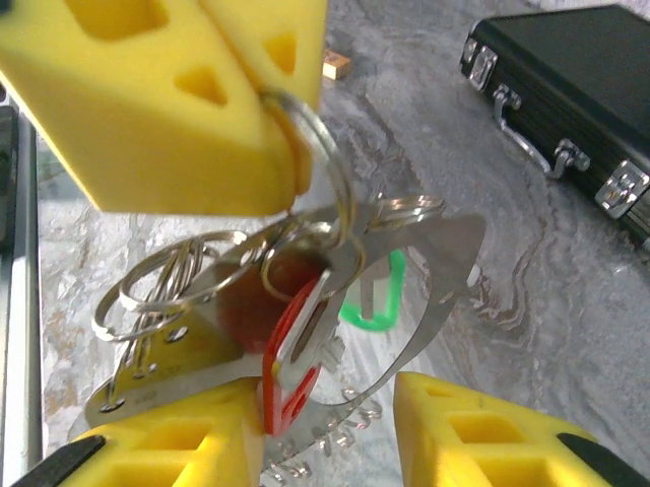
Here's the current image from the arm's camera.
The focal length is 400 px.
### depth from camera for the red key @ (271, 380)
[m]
0.084 metres

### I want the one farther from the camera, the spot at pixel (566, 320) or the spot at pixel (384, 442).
The spot at pixel (566, 320)

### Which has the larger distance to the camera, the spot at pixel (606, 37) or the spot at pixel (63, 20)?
The spot at pixel (606, 37)

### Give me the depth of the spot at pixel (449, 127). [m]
0.413 metres

